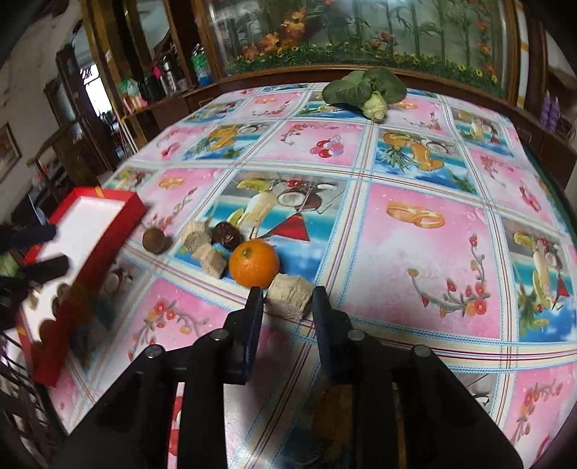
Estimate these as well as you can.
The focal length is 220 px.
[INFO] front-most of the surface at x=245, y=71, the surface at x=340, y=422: The surface at x=340, y=422
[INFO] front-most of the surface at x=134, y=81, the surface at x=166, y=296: The surface at x=166, y=296
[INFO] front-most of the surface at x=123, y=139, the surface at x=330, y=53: The surface at x=330, y=53
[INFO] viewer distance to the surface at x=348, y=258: 149 mm
